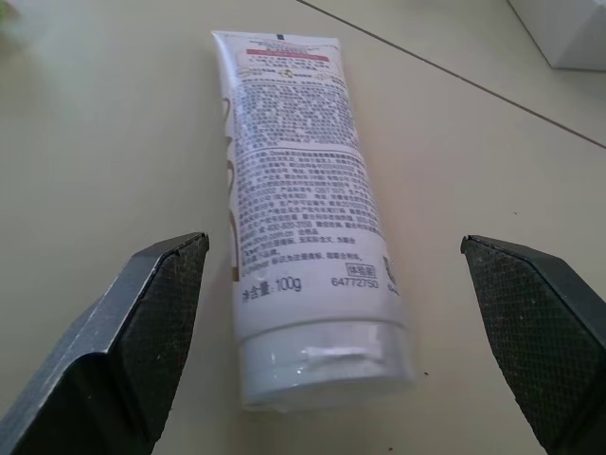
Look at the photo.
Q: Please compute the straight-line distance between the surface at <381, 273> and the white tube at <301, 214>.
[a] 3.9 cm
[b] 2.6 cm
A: b
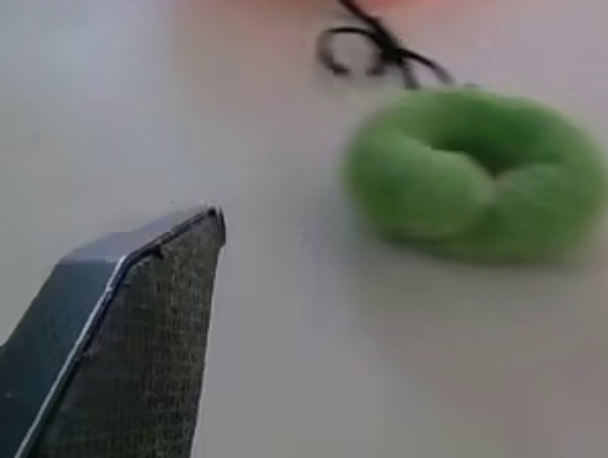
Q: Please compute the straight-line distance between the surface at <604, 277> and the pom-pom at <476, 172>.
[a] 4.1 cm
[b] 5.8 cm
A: a
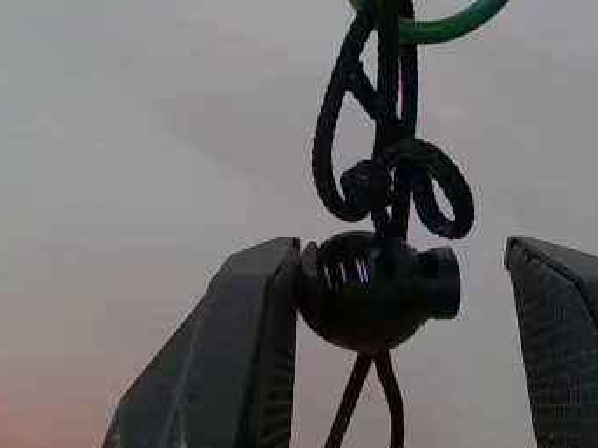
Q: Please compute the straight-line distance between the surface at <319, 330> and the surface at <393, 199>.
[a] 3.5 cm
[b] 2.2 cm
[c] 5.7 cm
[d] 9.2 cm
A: b
